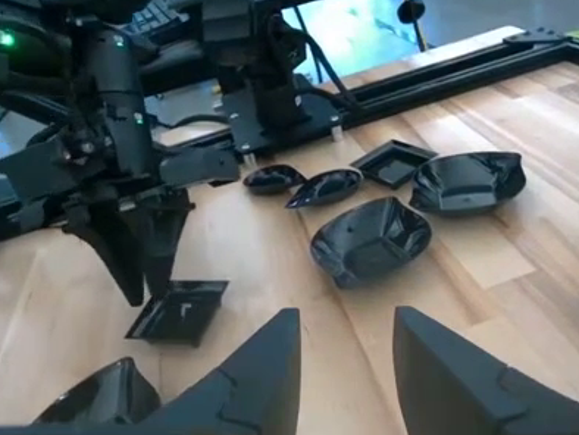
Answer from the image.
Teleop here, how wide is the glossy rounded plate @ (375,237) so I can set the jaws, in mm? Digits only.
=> 88
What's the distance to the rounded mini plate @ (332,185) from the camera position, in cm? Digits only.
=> 46.1
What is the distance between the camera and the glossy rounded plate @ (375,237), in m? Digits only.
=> 0.363
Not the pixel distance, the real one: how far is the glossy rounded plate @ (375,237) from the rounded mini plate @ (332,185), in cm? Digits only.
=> 11.4
